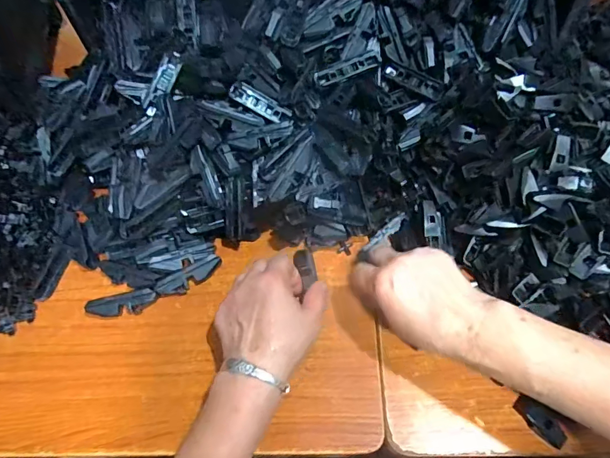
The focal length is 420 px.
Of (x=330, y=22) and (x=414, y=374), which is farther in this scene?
(x=330, y=22)

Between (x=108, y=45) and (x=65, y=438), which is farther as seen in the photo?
(x=108, y=45)

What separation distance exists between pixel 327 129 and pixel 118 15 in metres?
0.30

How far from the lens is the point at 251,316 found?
358 millimetres

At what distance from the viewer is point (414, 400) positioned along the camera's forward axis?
376mm

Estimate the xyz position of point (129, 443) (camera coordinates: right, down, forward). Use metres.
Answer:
(-0.161, 0.197, 0.386)

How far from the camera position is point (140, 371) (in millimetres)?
421

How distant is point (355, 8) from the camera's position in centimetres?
45.6

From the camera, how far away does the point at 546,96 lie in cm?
42.6

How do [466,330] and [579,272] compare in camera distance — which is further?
[579,272]

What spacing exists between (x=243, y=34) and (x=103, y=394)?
400 mm

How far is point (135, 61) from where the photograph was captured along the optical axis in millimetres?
494

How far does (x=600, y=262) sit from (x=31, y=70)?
78.1cm

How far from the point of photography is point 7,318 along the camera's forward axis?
0.45 meters

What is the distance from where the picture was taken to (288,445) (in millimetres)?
369

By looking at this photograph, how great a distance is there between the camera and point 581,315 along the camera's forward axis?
14.92 inches

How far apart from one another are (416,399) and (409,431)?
28 mm

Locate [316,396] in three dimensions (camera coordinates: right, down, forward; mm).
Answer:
(11, 156, 387)

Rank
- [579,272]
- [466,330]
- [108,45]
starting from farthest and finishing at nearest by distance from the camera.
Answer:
[108,45]
[579,272]
[466,330]

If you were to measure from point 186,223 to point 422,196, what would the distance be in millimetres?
263

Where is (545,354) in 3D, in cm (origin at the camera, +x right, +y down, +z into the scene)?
(16.5, 8.6, 27.9)

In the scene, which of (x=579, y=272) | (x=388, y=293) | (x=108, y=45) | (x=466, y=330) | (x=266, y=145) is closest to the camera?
(x=466, y=330)

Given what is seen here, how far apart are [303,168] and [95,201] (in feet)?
0.95
